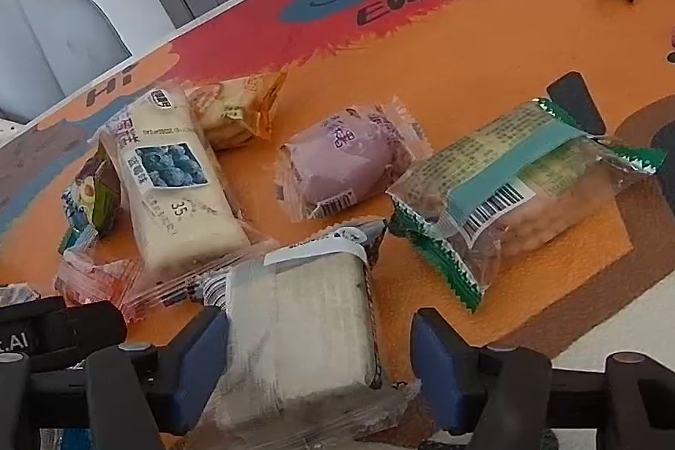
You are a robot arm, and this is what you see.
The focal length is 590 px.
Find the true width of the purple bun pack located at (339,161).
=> It measures about 1.4 in.
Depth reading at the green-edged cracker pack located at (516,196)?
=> 6.5 in.
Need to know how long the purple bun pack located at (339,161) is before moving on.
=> I make the purple bun pack located at (339,161) about 2.4 in.
